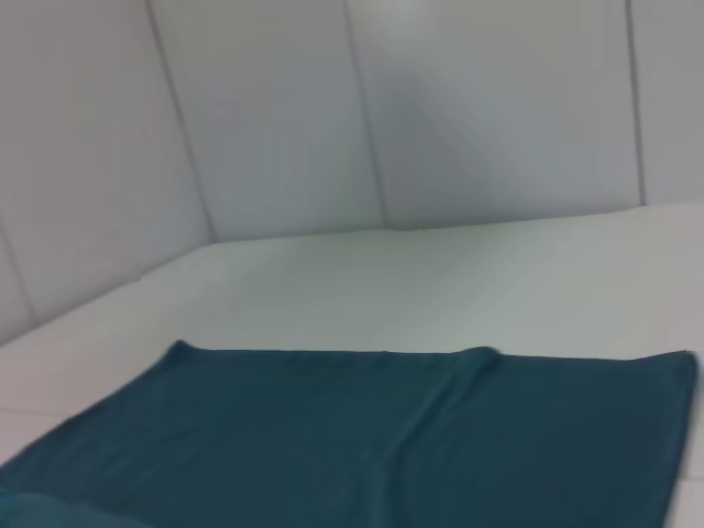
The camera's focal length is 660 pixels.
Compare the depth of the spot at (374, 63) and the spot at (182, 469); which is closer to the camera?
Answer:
the spot at (182, 469)
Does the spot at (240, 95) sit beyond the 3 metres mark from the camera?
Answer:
no
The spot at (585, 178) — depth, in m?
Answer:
around 0.930 metres
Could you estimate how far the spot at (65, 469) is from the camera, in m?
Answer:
around 0.565 metres
